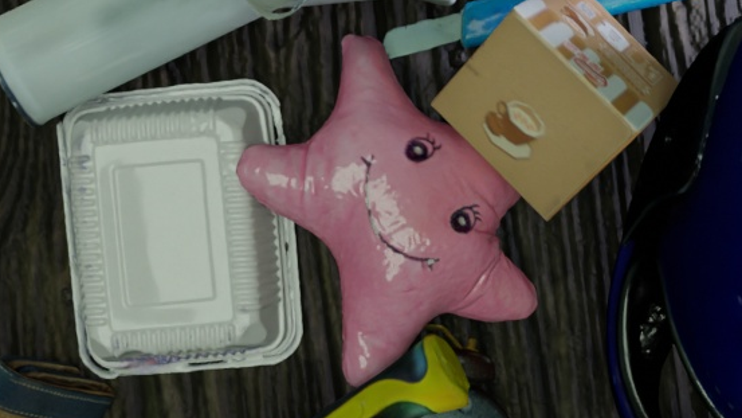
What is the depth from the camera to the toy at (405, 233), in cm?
71.2
